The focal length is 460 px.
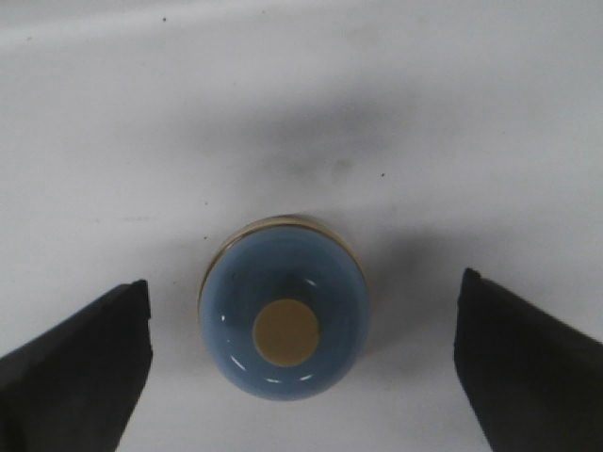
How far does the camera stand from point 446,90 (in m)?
0.18

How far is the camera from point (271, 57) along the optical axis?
7.11 inches

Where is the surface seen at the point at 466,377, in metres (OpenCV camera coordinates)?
(0.037, 0.038, 0.103)

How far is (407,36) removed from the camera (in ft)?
0.60

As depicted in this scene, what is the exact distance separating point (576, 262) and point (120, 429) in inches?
6.90

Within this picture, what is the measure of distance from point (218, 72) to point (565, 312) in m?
0.17

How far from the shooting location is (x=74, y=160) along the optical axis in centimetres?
17.7

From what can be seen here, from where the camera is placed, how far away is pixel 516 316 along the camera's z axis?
0.279ft

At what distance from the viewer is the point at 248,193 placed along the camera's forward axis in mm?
181

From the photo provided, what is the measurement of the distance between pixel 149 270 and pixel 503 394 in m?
0.13

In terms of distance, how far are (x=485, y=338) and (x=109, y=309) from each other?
0.248ft

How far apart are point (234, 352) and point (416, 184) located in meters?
0.09

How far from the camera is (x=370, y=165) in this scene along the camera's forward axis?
0.18m

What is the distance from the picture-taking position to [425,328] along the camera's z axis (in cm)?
18.5

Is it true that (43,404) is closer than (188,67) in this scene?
Yes

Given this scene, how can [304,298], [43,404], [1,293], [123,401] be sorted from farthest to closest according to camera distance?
1. [1,293]
2. [304,298]
3. [123,401]
4. [43,404]

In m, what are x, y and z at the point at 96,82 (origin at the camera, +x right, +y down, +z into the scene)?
(-0.078, -0.047, 0.177)

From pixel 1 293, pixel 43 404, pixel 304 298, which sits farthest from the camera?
pixel 1 293

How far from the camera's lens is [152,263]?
0.18m

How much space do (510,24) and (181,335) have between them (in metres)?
0.18

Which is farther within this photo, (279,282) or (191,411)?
(191,411)

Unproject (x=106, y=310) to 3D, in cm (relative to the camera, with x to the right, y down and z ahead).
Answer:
(-3.8, 2.0, 9.0)
